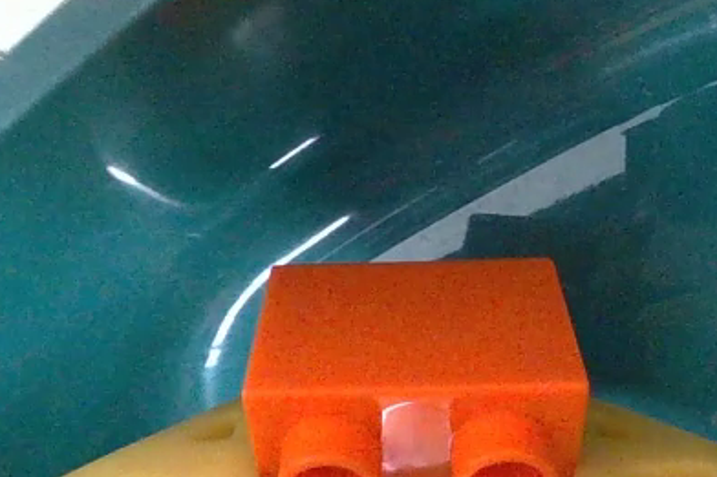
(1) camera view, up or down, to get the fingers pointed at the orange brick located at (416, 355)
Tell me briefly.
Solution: Up, in the camera frame.
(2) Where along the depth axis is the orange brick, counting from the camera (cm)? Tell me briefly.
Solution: Maybe 7.4 cm.
